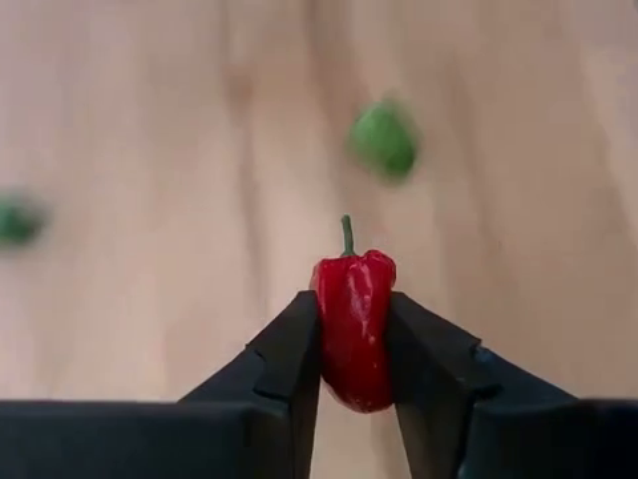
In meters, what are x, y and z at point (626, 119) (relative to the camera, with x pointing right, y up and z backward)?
(0.160, 0.063, -0.226)

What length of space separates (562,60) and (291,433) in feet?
0.83

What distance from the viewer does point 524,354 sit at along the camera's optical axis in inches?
7.85

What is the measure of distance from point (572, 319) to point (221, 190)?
18.1cm

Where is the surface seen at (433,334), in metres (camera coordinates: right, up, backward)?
(0.021, -0.018, -0.080)

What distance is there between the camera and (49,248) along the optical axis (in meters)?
0.21

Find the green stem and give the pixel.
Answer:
[346, 233]

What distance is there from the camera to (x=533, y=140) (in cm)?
22.4

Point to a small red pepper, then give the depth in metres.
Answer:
(355, 326), 0.094 metres

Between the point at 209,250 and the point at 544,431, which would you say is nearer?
the point at 544,431

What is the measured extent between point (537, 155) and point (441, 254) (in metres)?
0.07

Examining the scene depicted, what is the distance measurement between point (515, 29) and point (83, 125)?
241mm

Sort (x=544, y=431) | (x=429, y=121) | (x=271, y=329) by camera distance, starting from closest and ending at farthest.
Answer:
1. (x=544, y=431)
2. (x=271, y=329)
3. (x=429, y=121)

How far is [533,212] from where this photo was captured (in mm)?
215

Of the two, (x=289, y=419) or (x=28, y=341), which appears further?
(x=28, y=341)

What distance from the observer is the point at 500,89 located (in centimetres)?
23.0

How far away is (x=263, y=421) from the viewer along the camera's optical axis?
0.04m

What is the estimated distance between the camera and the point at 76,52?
0.24 metres

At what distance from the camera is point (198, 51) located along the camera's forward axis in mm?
238
